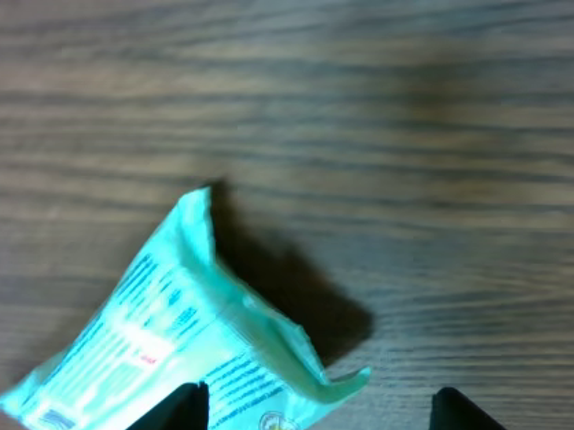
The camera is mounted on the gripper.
(1) What lateral correction lines the TCP up with the teal packet located at 183,329 in cm?
Solution: 4.0 centimetres left
(2) In gripper-forward terms, how far away is the teal packet located at 183,329 from the tips in cm?
Solution: 3.4 centimetres
